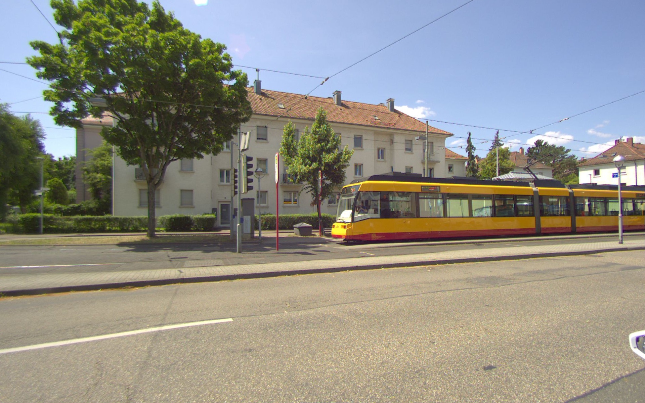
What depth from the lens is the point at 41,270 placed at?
8.27 metres

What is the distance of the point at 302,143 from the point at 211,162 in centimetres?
1263

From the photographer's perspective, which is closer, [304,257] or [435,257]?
[435,257]

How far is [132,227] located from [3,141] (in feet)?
32.5

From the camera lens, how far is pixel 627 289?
237 inches

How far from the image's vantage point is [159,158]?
54.8 feet

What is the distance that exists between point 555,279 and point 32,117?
39.8 meters

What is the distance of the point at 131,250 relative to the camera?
12641mm

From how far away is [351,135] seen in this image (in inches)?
1358

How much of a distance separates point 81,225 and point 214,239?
12297 mm

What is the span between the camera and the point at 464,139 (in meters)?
55.8

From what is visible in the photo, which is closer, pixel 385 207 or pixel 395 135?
pixel 385 207

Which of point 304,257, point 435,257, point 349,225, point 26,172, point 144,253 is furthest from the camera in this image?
point 26,172

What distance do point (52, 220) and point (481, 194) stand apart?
27933mm

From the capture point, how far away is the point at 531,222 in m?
20.0

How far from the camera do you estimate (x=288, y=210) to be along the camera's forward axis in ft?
104

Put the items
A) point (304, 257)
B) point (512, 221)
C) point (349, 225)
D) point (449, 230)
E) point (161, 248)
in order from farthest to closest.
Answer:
point (512, 221) > point (449, 230) > point (349, 225) > point (161, 248) > point (304, 257)

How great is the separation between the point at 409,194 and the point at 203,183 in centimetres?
1792

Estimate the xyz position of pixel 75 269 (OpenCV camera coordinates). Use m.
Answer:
(-6.38, 1.60, 8.45)

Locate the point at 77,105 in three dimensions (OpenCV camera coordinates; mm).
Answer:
(-11943, -4532, 15937)

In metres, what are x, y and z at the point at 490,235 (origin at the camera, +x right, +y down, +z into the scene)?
(9.29, 1.68, 18.52)

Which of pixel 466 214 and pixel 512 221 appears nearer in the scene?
pixel 466 214

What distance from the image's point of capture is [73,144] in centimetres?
3912
